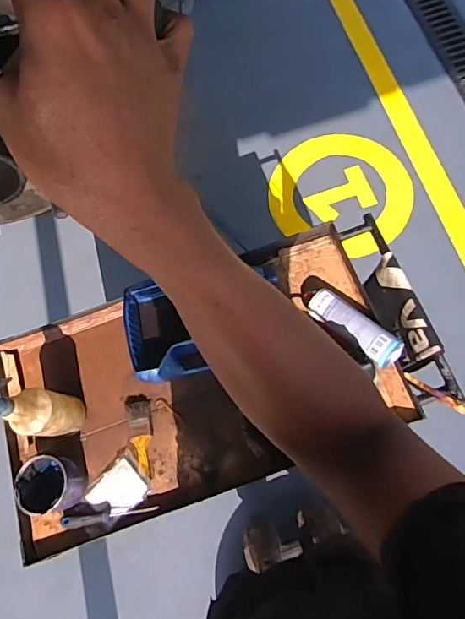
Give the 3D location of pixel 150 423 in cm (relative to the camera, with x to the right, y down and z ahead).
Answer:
(-16.9, 23.3, 98.4)

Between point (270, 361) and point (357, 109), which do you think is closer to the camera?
point (270, 361)

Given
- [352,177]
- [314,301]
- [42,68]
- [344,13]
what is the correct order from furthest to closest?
[344,13], [352,177], [314,301], [42,68]

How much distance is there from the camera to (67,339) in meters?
1.059

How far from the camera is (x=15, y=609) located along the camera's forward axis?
1.720m

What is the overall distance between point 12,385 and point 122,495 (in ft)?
1.111

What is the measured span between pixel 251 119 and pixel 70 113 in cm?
198.0

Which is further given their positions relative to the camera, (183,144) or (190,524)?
(183,144)

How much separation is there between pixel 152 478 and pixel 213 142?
1.567 m

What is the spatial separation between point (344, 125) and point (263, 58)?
51.6 cm

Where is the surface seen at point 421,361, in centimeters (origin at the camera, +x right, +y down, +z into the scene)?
(39.5, 10.7, 98.9)

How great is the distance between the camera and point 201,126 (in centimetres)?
208.4

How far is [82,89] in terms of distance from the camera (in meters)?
0.209

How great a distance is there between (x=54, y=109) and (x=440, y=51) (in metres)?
2.403

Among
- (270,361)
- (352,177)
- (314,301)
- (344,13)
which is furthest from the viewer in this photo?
(344,13)

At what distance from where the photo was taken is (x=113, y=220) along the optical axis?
0.236 meters

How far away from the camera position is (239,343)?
0.302m

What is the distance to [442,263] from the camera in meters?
1.890

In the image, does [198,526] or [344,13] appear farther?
[344,13]

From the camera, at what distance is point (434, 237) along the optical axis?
1915mm

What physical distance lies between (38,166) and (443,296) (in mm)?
1926

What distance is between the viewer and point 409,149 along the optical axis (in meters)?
1.958

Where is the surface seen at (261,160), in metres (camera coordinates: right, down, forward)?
(0.127, -0.646, 2.020)
